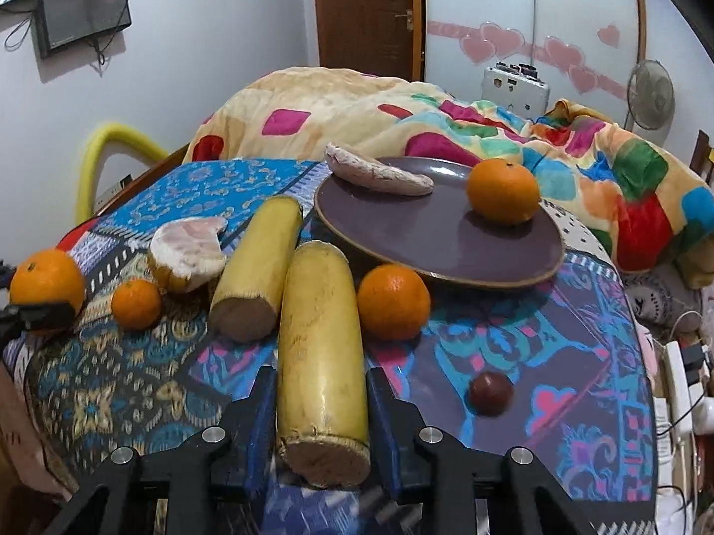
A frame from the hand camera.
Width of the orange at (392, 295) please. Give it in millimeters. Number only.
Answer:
34
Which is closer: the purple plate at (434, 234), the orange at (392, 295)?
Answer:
orange
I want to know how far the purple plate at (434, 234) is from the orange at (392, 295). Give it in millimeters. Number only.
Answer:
99
